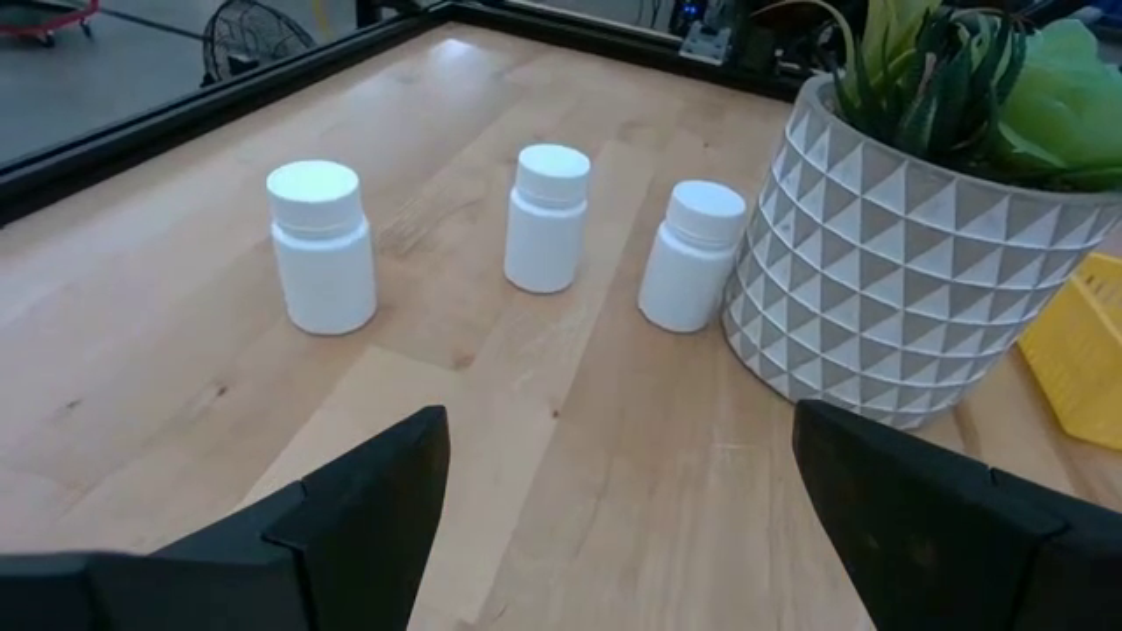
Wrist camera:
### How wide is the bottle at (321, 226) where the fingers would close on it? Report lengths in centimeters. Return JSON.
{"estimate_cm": 3.8}

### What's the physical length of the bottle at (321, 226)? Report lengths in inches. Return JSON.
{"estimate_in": 3.0}

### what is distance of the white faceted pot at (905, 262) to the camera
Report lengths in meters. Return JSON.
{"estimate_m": 0.212}

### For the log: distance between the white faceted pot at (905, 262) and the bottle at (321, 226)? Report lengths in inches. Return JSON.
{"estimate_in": 9.0}

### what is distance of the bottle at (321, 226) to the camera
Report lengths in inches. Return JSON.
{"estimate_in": 9.0}

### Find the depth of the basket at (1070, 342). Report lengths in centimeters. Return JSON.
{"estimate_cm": 29.4}

